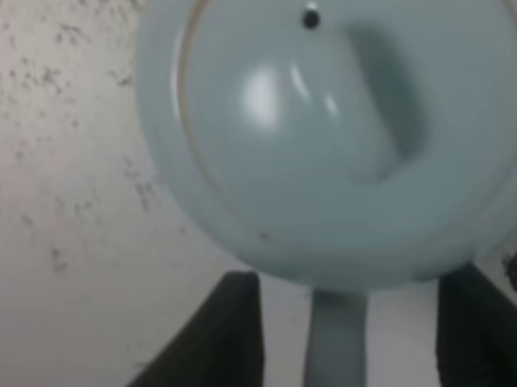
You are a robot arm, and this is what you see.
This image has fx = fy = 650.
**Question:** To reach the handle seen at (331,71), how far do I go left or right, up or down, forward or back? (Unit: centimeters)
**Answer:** left 0.2 cm, up 5.0 cm, back 2.1 cm

